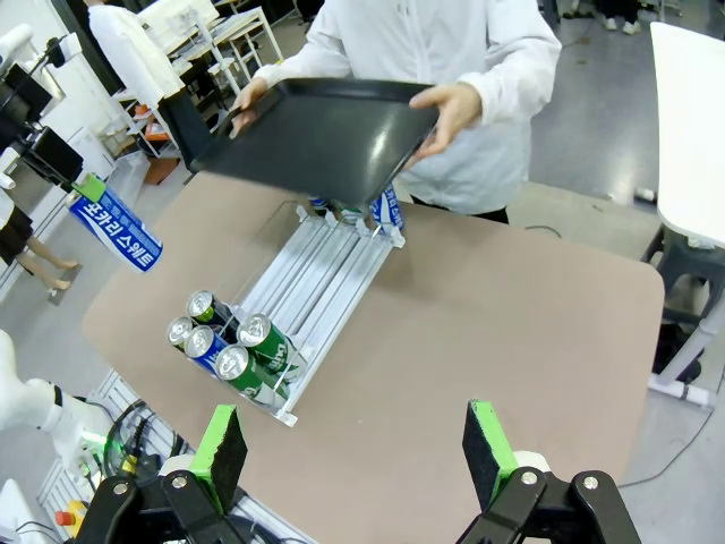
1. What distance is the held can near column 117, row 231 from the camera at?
408 millimeters
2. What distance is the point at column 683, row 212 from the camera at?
613 millimeters
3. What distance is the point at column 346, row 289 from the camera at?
712 millimeters
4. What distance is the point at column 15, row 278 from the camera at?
3193 millimeters
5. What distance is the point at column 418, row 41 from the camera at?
587 millimeters
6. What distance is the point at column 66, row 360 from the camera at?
2210 millimeters
